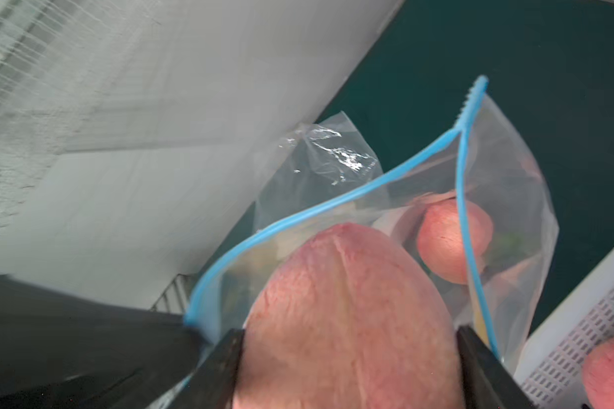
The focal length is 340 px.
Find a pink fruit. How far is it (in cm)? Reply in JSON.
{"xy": [348, 377], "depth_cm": 7.2}
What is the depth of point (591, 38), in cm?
43.1
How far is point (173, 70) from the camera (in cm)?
47.3
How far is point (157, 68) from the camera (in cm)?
46.1
